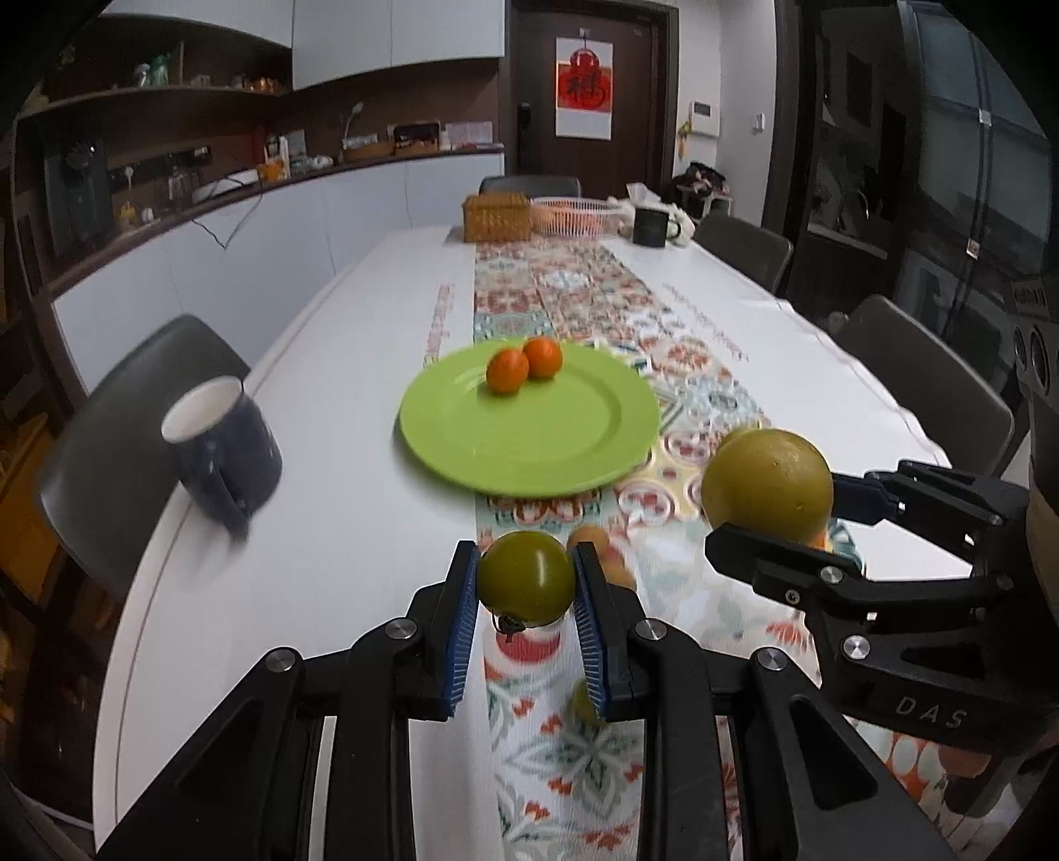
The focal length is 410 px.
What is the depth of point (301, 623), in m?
0.209
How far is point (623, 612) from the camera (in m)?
0.086
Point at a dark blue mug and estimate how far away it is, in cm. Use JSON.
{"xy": [221, 451], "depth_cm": 22.8}
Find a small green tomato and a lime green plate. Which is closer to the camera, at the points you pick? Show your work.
Small green tomato: at (525, 576), depth: about 9.9 cm
Lime green plate: at (529, 456), depth: about 31.4 cm
Comparison: 9.9 < 31.4
Closer to the camera: small green tomato
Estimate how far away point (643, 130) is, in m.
1.811
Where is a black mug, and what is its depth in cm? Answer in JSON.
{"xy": [652, 224], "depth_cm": 83.7}
